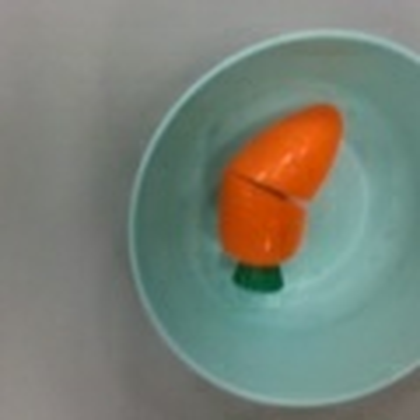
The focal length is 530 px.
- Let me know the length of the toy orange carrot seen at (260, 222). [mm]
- 69mm.
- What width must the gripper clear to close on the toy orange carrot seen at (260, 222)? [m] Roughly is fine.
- 0.03m.
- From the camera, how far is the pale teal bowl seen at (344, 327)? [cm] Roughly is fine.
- 22cm.
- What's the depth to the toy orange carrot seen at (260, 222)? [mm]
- 196mm.
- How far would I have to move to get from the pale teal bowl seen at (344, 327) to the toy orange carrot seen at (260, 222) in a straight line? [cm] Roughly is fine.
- 6cm.
